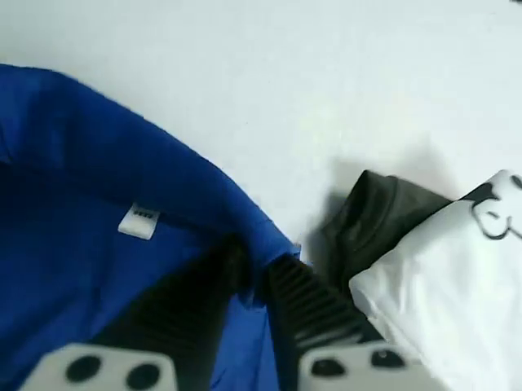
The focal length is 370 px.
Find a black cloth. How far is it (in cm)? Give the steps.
Location: (385, 207)
Edges: (328, 263), (411, 182)
Span in pixels = √((411 − 328)² + (263 − 182)²) = 116 px
Actual span ≈ 7.8 cm
Distance = focal length × actual span ÷ span in pixels = 370 × 7.8 ÷ 116 = 24.9 cm
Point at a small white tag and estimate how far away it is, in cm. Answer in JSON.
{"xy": [139, 223], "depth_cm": 23.3}
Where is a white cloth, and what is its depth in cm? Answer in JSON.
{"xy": [441, 296], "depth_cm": 20.3}
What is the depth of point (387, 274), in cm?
21.1
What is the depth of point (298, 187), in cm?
27.3
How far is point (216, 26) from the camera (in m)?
0.280
